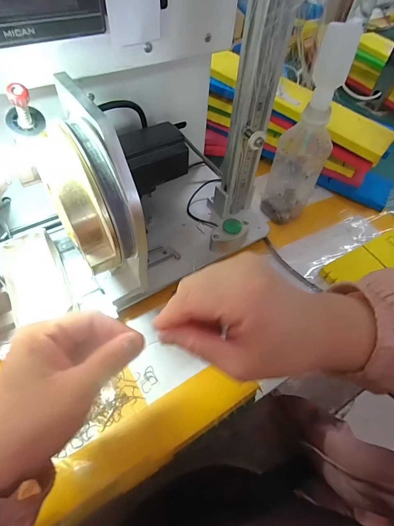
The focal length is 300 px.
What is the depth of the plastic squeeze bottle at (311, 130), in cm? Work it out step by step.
Edge pixels: (359, 19), (272, 221)
True size ~ 26.1 cm
Size in the image = sqrt((359 - 272)**2 + (221 - 19)**2) = 220 px
Distance from the camera = focal length * true size / size in the image = 300 * 26.1 / 220 = 35.6 cm
